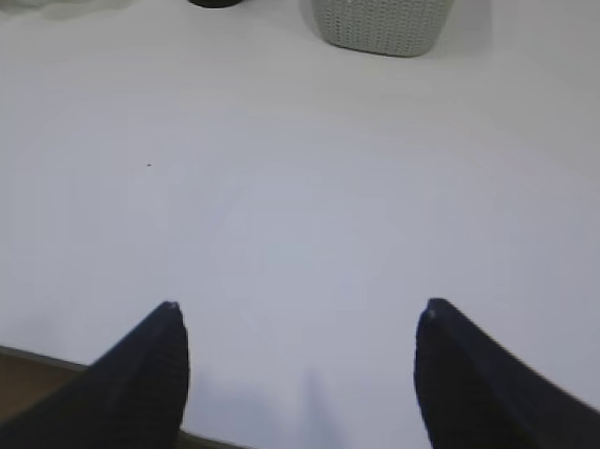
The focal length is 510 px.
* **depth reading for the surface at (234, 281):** 37 centimeters.
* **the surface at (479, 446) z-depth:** 9 centimeters.
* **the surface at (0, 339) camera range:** 34 centimeters.
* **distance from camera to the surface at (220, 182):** 42 centimeters.
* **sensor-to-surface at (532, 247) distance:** 39 centimeters.
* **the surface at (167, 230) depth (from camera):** 39 centimeters.
